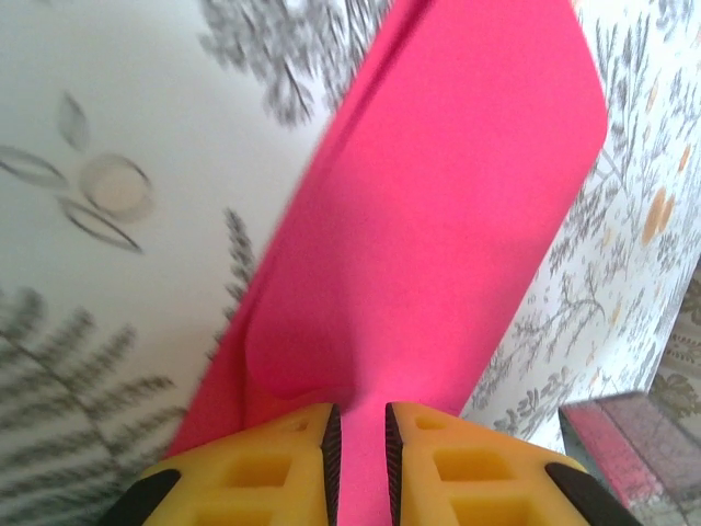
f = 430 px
<question>How much left-right adjustment before the fingers are lined up with the pink sheet at (454,159)?</question>
<answer>0.8 in right</answer>
<question>From this vantage point, how far off is the pink sheet at (454,159)?</question>
<answer>3.9 in</answer>
<question>wrist camera vertical offset from the gripper axis to the pink sheet at (454,159)</question>
<answer>2.0 in up</answer>
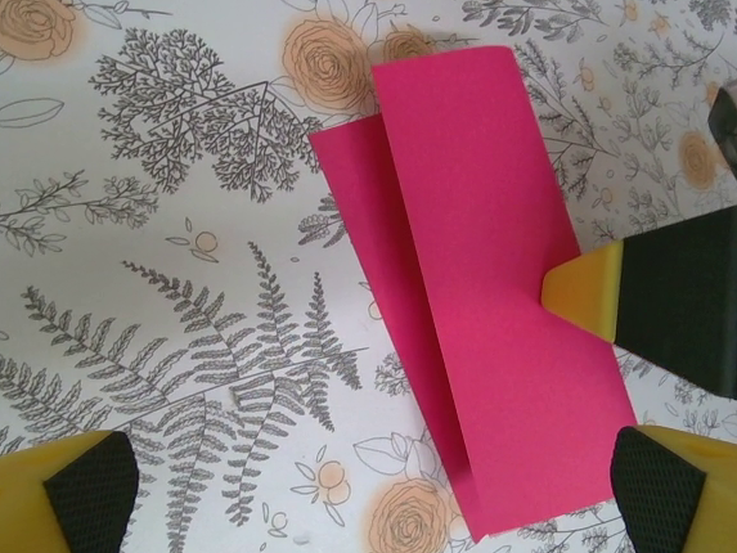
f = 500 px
<question>How much left-right adjustment before the fingers are lined up with the paper at (543,407)?</question>
<answer>2.8 in right</answer>
<question>From this vantage point, how far off is the paper at (543,407)?</question>
<answer>8.1 in</answer>
